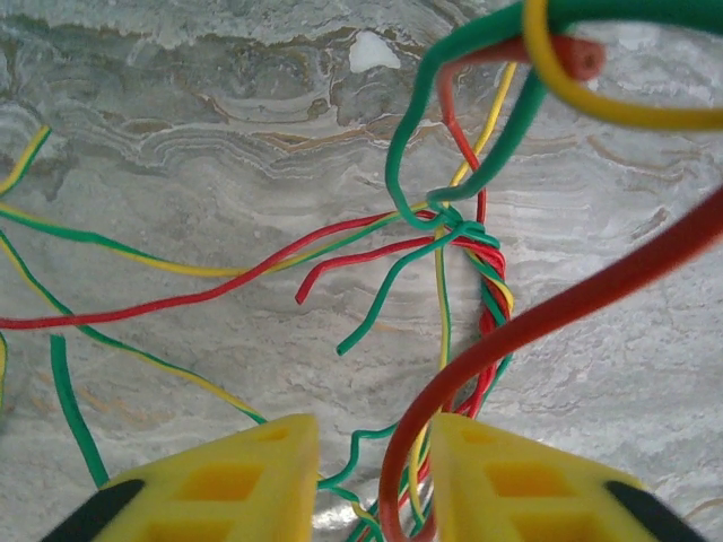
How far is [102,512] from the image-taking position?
5.7 centimetres

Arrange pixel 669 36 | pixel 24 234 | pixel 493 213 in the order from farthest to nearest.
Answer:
pixel 669 36 → pixel 493 213 → pixel 24 234

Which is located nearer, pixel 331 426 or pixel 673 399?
pixel 331 426

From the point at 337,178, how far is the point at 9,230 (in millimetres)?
118

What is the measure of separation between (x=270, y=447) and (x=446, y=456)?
0.098 feet

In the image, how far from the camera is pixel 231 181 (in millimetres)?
170

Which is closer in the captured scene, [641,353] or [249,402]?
[249,402]

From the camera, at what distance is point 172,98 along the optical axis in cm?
16.7

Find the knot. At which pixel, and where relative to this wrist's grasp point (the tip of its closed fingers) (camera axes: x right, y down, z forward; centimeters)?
[454, 226], offset (3.5, -5.4, 8.9)

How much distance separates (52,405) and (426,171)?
16.4 cm

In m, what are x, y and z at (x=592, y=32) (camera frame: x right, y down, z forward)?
(0.106, -0.113, 0.207)

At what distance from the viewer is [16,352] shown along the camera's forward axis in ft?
0.497

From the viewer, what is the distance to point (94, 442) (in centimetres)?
15.4

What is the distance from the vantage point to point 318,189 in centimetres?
17.6

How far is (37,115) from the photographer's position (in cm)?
15.8

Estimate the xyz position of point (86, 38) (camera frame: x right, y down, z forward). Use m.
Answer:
(-0.104, -0.087, 0.163)

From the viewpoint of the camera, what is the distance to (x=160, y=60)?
16.8 centimetres
